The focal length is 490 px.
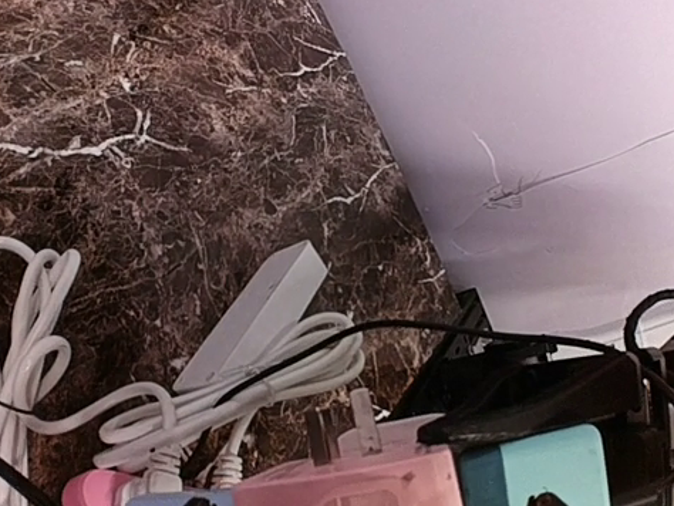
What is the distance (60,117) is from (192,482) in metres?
0.263

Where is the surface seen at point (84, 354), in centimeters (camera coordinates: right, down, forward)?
(-15.4, 6.0, 26.5)

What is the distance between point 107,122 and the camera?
32.4 centimetres

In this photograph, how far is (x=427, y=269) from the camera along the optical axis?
64.9cm

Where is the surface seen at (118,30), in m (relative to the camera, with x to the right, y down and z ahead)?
(-0.184, -0.185, 0.351)

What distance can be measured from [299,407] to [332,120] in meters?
0.343

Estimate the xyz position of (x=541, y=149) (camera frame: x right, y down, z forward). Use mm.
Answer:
(292, -150, 649)

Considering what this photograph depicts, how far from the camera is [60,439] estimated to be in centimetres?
23.2

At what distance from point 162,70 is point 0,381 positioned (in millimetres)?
285

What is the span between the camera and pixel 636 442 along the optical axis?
141mm

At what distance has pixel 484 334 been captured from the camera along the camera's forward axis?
57.1cm

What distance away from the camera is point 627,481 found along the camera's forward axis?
5.32 inches

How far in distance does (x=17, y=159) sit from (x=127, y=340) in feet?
0.448

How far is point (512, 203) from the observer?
27.49 inches

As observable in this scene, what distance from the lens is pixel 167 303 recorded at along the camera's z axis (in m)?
0.325

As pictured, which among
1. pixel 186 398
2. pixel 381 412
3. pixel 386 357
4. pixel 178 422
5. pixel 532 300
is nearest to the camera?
pixel 178 422

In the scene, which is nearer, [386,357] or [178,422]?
[178,422]

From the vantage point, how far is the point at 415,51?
0.679 metres

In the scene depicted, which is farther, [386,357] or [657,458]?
[386,357]

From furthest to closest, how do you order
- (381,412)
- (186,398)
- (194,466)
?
(381,412), (194,466), (186,398)

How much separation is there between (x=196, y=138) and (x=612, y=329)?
66.9cm

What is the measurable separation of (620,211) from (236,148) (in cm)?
53.7
